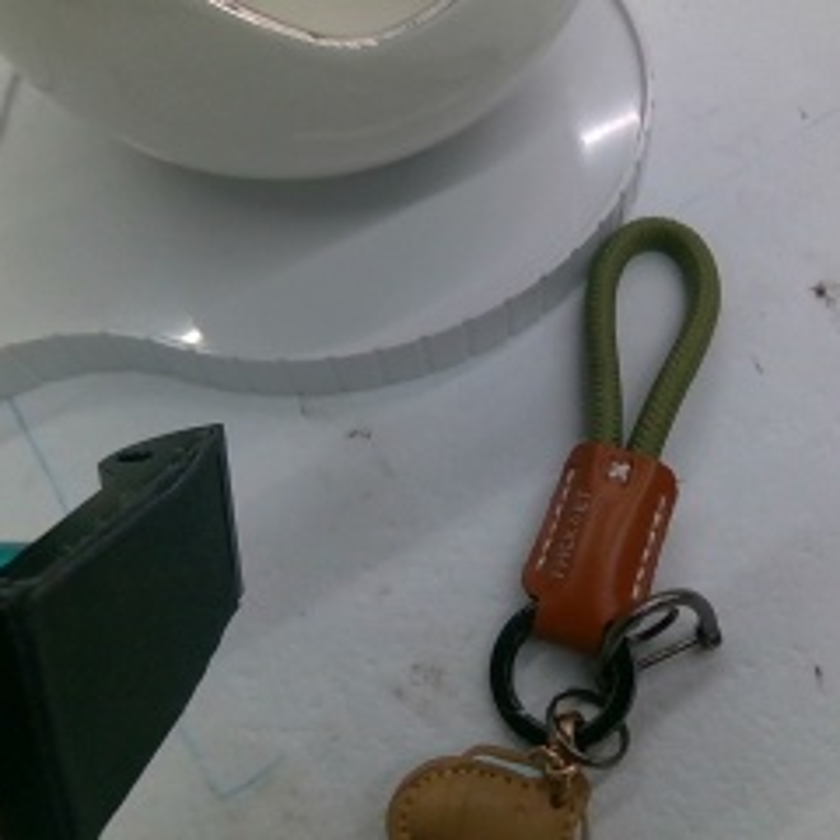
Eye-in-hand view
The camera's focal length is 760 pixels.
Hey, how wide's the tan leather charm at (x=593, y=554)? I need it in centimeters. I'd put it at 2.2 cm.
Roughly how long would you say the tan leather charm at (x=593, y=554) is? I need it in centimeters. I make the tan leather charm at (x=593, y=554) about 3.9 cm.
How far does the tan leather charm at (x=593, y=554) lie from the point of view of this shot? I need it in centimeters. Around 14.4 cm.
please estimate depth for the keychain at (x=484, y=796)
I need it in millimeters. Estimated at 130 mm.
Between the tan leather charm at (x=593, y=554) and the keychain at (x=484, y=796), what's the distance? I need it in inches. About 1.8 in, straight-line.
